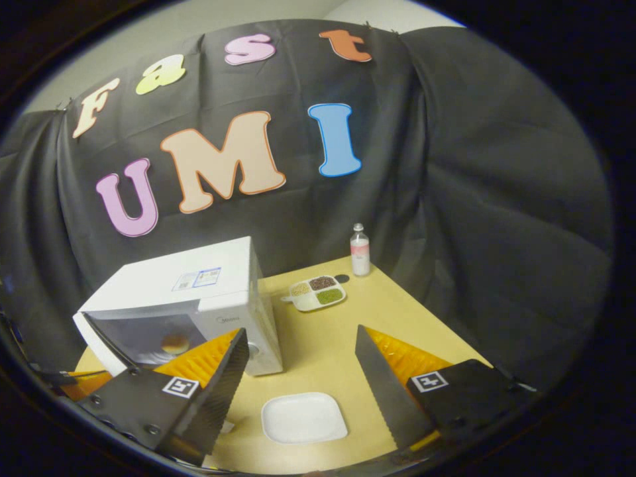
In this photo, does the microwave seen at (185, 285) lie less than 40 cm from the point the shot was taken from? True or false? true
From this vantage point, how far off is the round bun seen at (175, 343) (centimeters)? In camera coordinates, the round bun seen at (175, 343) has a depth of 35.1 cm.
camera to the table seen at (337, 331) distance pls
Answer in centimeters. In this image, the depth of the table seen at (337, 331) is roughly 47.2 cm.
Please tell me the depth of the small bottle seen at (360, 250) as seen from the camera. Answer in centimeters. The camera's distance to the small bottle seen at (360, 250) comes out to 65.1 cm.
